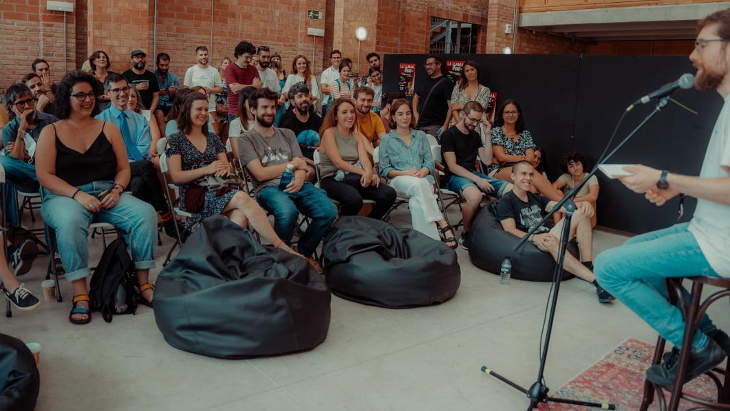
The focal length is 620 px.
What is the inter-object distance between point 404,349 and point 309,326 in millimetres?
544

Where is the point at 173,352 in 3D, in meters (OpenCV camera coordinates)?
(-0.97, 0.74, 3.10)

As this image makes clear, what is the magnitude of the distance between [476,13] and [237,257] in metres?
12.6

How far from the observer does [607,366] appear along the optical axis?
3.23 m

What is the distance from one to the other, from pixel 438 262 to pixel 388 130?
4849 millimetres

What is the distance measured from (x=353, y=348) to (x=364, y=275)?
671 mm

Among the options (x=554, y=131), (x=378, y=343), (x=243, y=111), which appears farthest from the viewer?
(x=554, y=131)

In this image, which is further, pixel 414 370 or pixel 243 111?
pixel 243 111

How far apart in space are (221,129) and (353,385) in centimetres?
555

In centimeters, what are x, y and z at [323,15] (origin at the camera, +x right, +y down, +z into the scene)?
(-80, -360, 1174)

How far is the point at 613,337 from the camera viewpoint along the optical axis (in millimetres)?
3652

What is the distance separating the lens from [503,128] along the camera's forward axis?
6.49 m

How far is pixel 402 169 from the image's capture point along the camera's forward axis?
5525 mm

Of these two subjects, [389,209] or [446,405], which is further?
[389,209]

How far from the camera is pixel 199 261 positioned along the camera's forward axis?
128 inches

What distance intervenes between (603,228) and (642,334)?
3.05m

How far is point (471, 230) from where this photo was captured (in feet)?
16.5

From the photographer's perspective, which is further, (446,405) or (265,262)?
(265,262)

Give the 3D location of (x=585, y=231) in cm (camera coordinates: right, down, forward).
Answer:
(168, 20, 475)

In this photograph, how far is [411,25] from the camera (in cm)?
1323

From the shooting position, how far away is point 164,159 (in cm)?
428

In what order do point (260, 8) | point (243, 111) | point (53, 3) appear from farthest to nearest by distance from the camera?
1. point (260, 8)
2. point (53, 3)
3. point (243, 111)

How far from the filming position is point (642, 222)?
6231mm
